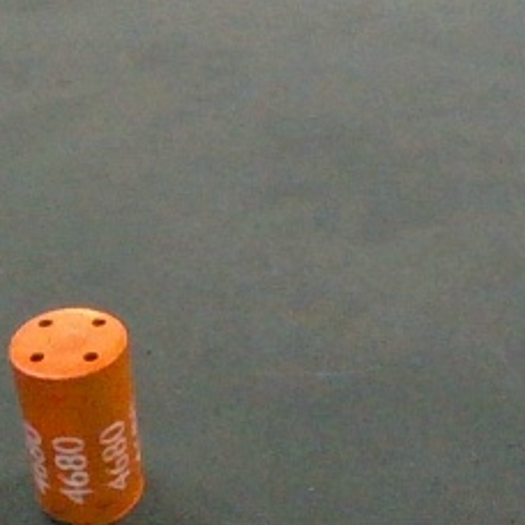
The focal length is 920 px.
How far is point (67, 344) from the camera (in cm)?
34.9
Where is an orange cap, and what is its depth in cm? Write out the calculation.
Pixel: (77, 417)
Opposite edges: (27, 429), (135, 408)
Apparent size = sqrt((135 - 27)^2 + (429 - 408)^2) = 110 px
Actual size: about 4.1 cm
Depth = focal length * actual size / apparent size = 920 * 4.1 / 110 = 34.3 cm
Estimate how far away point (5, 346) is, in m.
0.482
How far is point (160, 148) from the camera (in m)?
0.722
